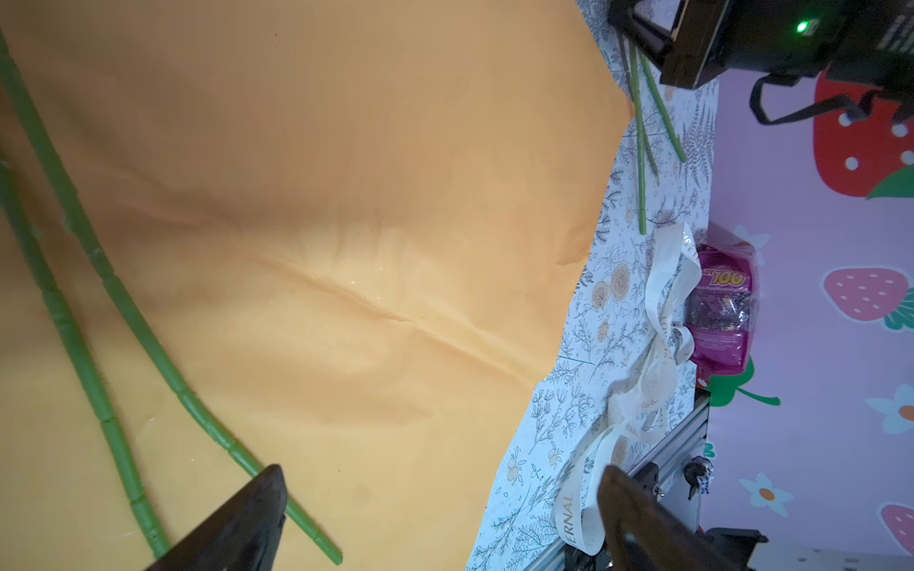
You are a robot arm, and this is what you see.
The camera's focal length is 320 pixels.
[request] How much farther forward along the gripper's pointing direction is the paper at pixel (338, 169) than the fingertips?
a) 63 millimetres b) 119 millimetres c) 224 millimetres
[reply] b
[request] How far should the end effector advance along its axis to be level with the cream ribbon?
a) 194 millimetres b) 122 millimetres
[reply] b
[request] Across and up/down, how far is the cream ribbon from where the TCP is pointing?
a) left by 134 millimetres, up by 236 millimetres b) right by 134 millimetres, down by 236 millimetres c) left by 134 millimetres, down by 236 millimetres d) right by 134 millimetres, up by 236 millimetres
[reply] b
[request] Please tell me if, in the camera image, the end effector must shift up or down to be aimed at the paper at pixel (338, 169).
a) up b) down
[reply] a
